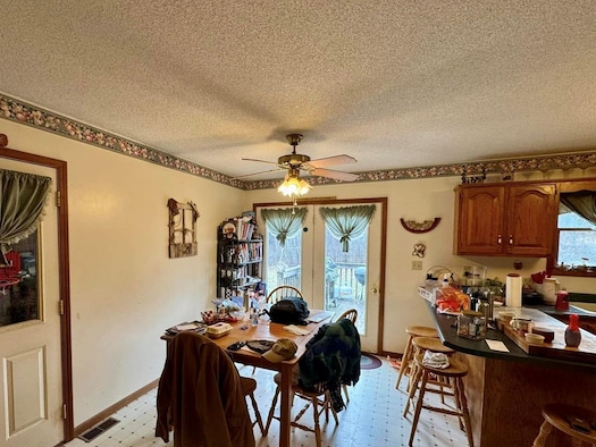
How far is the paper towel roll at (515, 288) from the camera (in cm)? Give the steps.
Opposite edges: (514, 272), (513, 307)
Physical span ≈ 31.2 cm
Span in pixels = √((514 − 513)² + (307 − 272)²) = 35 px
Focal length ≈ 300 px
Depth = focal length × physical span / span in pixels = 300 × 31.2 / 35 = 267.4 cm
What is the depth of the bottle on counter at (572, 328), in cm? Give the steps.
Opposite edges: (573, 313), (572, 348)
Physical span ≈ 19.4 cm
Span in pixels = √((573 − 572)² + (348 − 313)²) = 35 px
Depth = focal length × physical span / span in pixels = 300 × 19.4 / 35 = 166.3 cm
